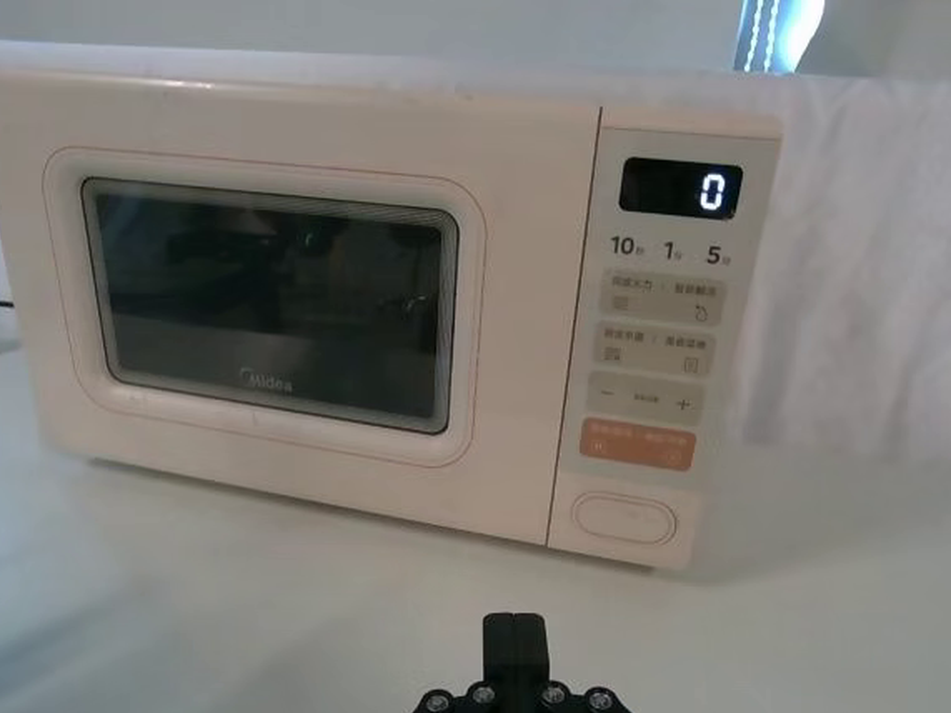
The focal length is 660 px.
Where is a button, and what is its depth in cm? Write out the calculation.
Pixel: (602, 515)
Edges: (571, 511), (675, 526)
Size in pixels = √((675 - 571)² + (526 - 511)²) = 105 px
True size ≈ 5.7 cm
Depth = focal length × true size / size in pixels = 660 × 5.7 / 105 = 35.8 cm
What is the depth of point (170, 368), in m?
0.401
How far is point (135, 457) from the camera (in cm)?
42.6
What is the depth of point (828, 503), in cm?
47.7
